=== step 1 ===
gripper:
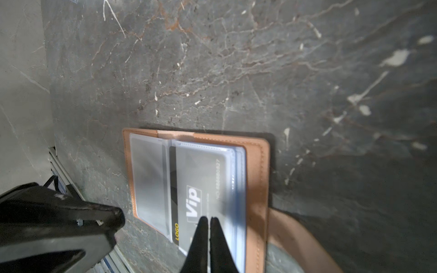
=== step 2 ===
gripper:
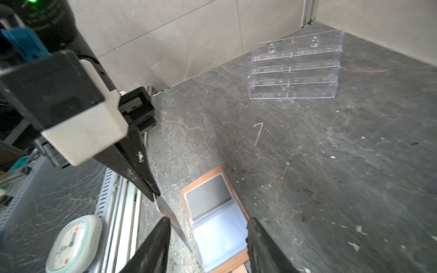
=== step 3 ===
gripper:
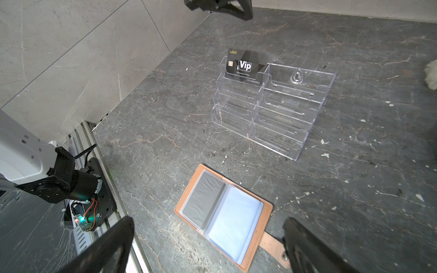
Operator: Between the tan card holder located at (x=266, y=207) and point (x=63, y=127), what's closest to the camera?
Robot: The tan card holder located at (x=266, y=207)
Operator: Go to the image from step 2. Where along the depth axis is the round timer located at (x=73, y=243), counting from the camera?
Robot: 31.0 centimetres
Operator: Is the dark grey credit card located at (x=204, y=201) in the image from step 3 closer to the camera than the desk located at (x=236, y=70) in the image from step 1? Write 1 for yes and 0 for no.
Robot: 0
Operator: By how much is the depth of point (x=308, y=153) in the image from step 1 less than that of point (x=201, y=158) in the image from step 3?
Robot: 26.8 centimetres
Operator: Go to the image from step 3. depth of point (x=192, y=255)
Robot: 26.7 centimetres
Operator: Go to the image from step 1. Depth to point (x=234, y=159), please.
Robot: 10.0 centimetres
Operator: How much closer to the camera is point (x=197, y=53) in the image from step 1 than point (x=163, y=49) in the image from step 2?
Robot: 51.5 centimetres
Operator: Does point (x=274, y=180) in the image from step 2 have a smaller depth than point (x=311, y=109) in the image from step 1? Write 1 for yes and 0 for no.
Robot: 0
